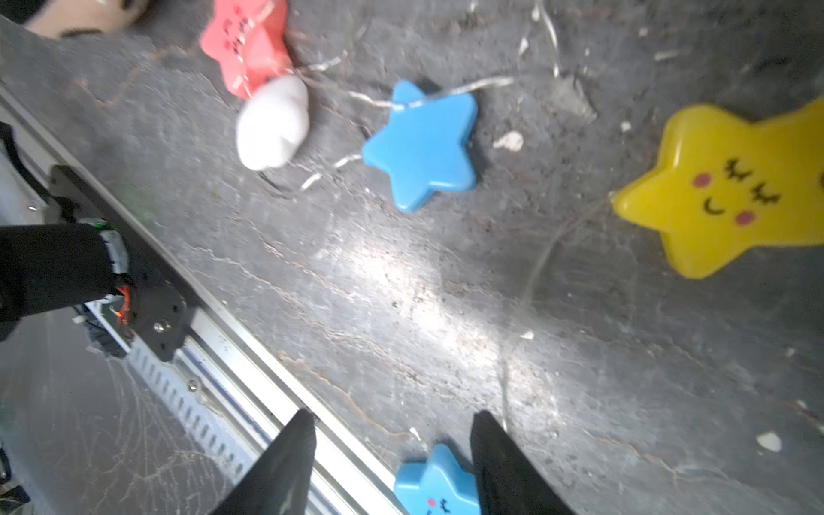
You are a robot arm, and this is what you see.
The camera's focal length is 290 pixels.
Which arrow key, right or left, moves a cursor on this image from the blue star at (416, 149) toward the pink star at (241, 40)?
left
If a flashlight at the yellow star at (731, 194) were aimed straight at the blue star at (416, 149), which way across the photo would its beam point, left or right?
left
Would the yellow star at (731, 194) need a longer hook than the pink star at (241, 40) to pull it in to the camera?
no
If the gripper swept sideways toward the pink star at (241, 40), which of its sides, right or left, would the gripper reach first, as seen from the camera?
right
